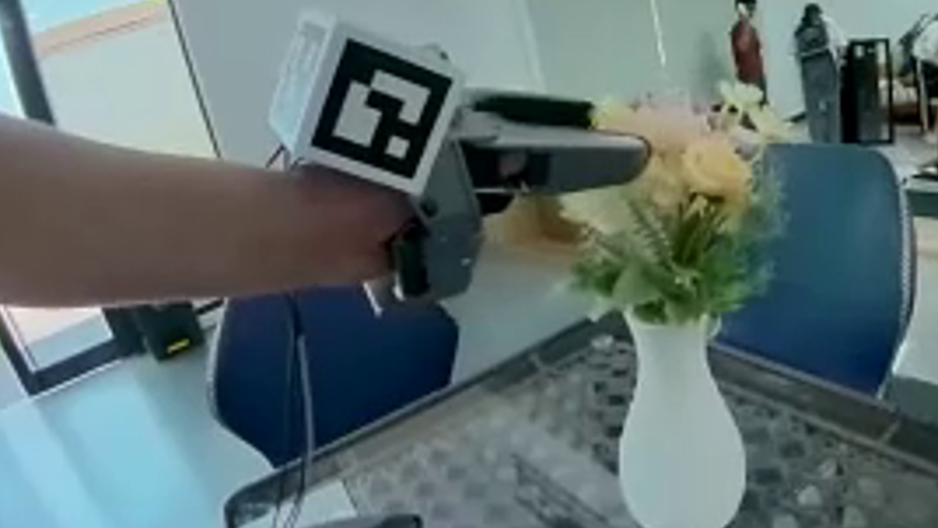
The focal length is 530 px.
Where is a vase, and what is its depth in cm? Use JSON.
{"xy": [680, 438], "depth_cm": 36.9}
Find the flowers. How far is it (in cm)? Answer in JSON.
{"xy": [673, 211], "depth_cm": 30.0}
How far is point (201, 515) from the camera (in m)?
1.737
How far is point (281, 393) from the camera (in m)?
0.903
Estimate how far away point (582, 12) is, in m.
4.249
